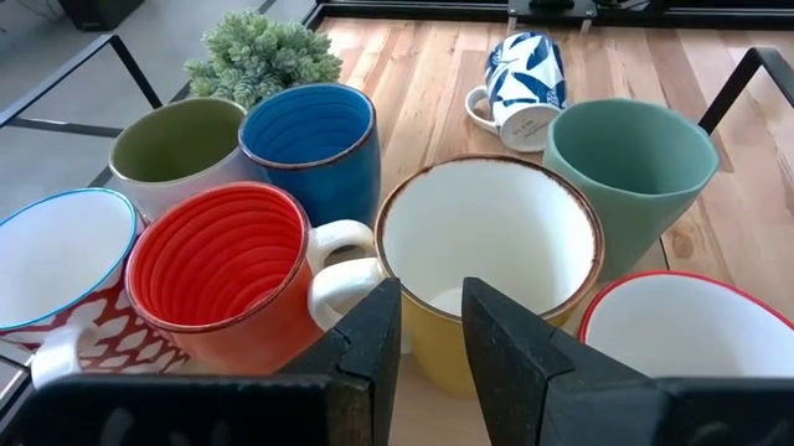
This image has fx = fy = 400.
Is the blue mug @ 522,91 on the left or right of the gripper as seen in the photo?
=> For the blue mug @ 522,91, it's right.
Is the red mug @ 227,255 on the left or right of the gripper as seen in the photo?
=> For the red mug @ 227,255, it's left.
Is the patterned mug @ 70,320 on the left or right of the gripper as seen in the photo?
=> For the patterned mug @ 70,320, it's left.
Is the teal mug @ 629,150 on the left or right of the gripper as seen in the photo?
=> For the teal mug @ 629,150, it's right.
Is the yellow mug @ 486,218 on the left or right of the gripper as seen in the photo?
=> For the yellow mug @ 486,218, it's right.
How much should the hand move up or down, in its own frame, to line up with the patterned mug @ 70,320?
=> Move the gripper 4.7 centimetres down.
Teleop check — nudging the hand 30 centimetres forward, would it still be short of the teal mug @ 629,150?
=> No
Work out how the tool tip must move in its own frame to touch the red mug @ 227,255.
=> It's 11.0 centimetres left, 4.0 centimetres down and 11.6 centimetres forward in the gripper's frame.
